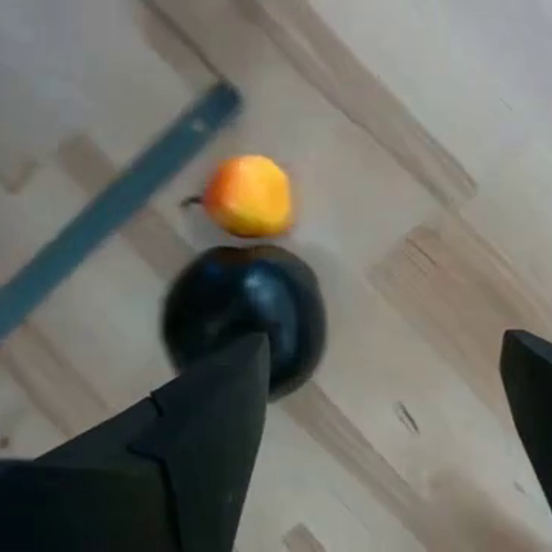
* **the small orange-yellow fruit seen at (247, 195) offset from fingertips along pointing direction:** 78 millimeters.
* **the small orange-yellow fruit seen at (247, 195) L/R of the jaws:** Left.
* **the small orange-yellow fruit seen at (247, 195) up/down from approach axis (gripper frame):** 20 millimeters up.
